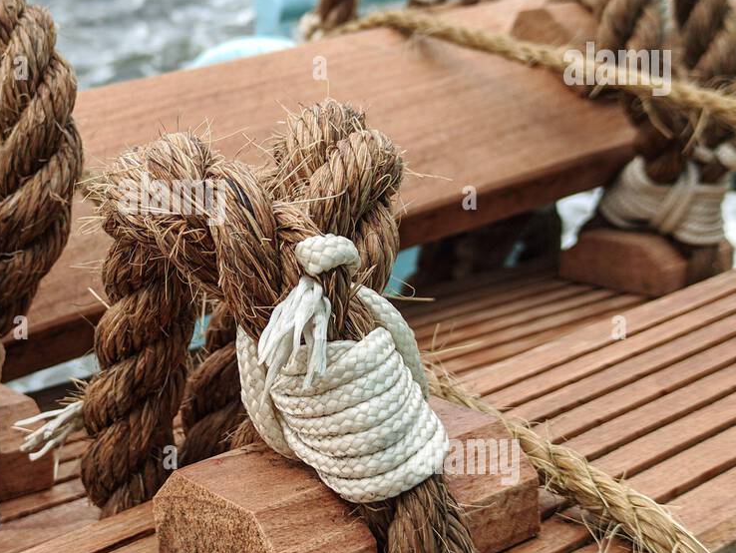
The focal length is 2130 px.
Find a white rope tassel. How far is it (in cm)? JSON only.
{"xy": [343, 387], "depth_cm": 85.0}
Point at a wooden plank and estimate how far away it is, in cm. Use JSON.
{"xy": [325, 522], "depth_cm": 85.5}
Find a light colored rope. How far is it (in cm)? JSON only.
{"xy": [591, 487], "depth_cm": 92.6}
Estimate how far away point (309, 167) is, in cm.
91.7
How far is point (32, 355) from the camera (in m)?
1.161
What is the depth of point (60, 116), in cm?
103.0
